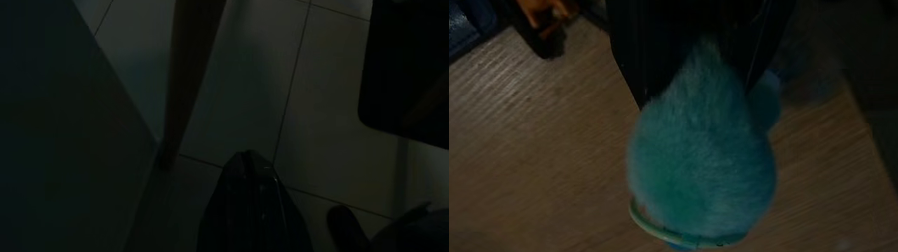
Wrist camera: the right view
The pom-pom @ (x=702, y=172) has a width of 4.0 centimetres.
